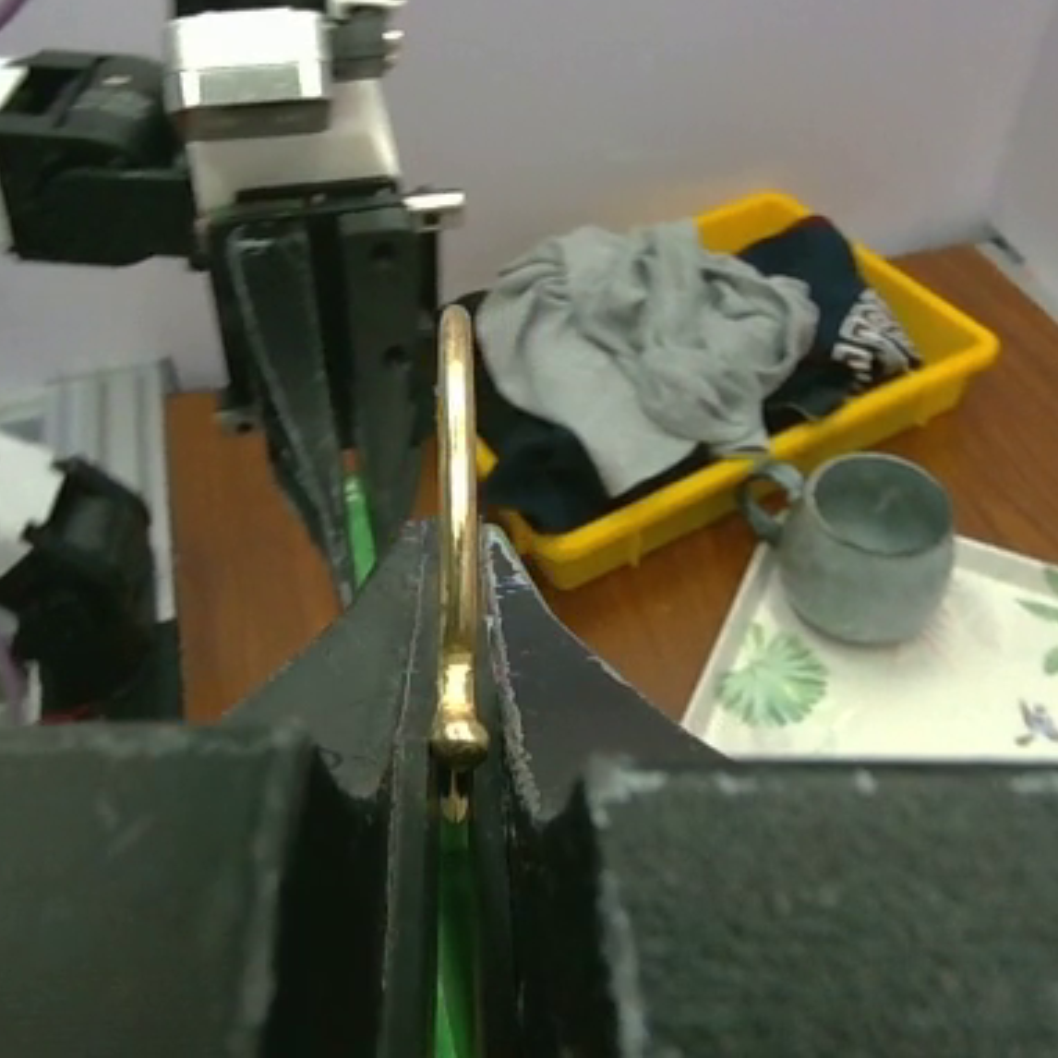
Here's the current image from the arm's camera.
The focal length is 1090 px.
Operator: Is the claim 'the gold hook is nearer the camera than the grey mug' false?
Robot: no
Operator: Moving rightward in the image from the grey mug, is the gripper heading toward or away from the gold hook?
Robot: away from
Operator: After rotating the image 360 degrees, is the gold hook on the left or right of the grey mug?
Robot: left
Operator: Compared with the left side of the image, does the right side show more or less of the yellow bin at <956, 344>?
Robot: more
